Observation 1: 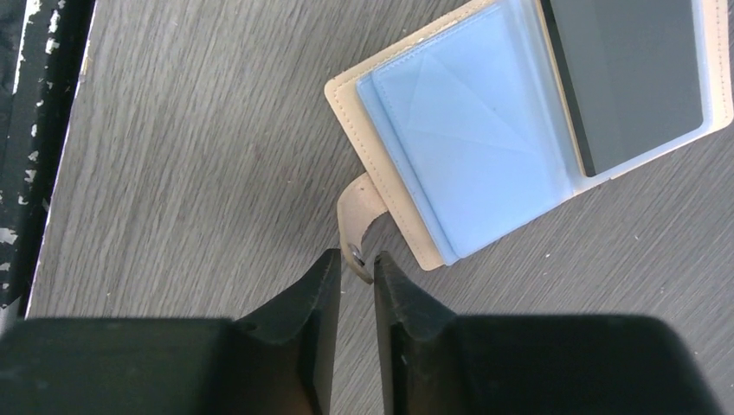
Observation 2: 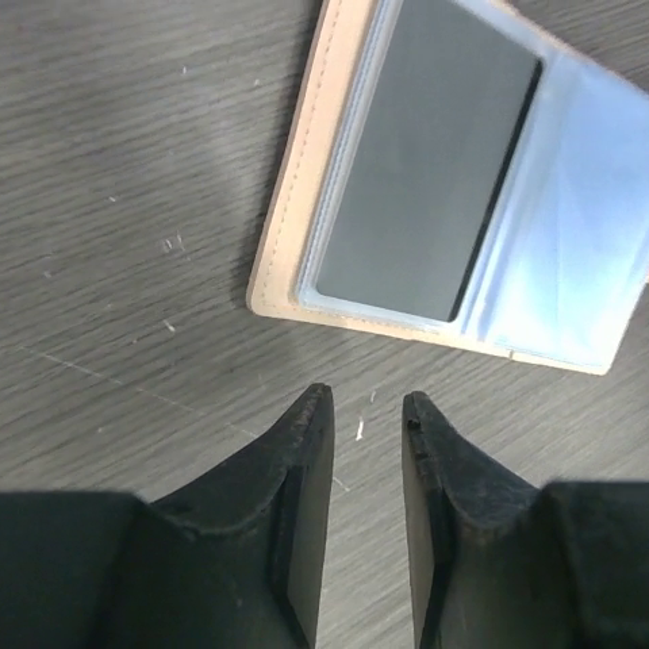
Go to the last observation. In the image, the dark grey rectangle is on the right.
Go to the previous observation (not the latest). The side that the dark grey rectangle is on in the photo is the right.
